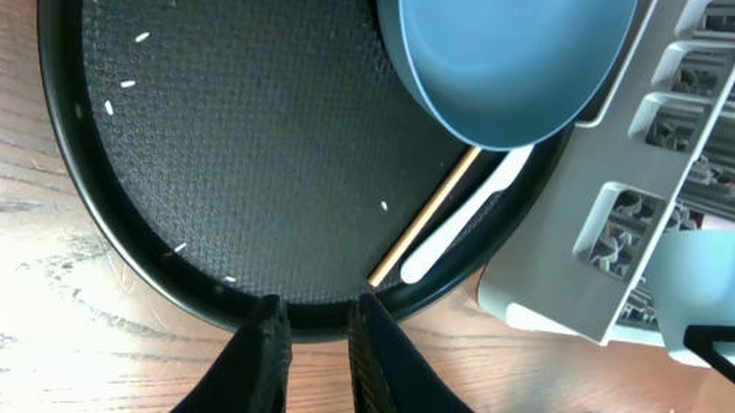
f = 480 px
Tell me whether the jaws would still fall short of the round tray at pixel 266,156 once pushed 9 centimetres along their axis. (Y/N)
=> Y
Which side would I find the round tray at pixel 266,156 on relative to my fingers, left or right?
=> left
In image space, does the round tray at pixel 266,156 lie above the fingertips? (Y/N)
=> Y
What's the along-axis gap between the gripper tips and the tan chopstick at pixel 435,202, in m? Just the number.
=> 0.21
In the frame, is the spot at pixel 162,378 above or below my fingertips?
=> below
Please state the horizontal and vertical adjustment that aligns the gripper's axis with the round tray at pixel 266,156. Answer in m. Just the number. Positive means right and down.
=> -0.03, 0.05
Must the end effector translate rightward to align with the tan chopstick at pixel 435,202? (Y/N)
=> Y
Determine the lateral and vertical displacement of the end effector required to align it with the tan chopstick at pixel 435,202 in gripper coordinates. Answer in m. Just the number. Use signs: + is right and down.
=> 0.08, 0.10
